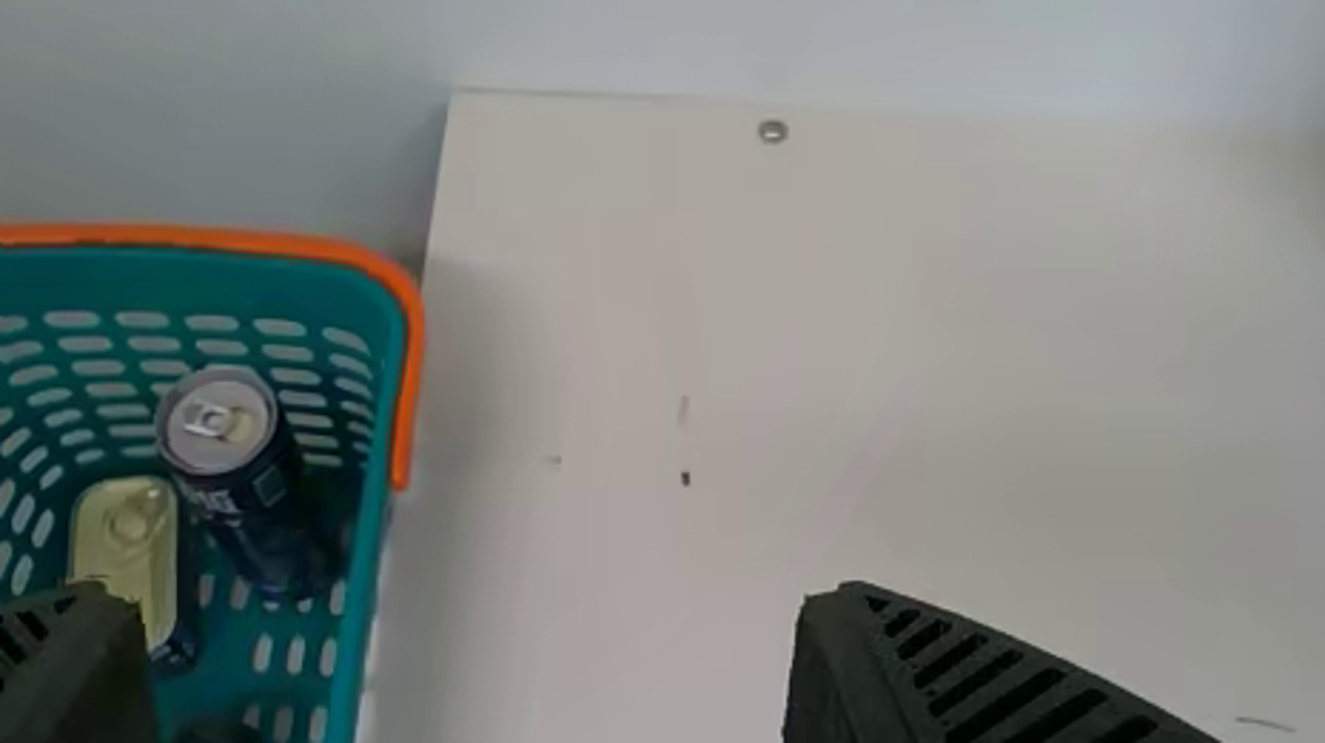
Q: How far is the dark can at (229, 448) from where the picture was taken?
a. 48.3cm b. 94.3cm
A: a
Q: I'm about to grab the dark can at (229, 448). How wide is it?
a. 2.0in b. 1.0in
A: a
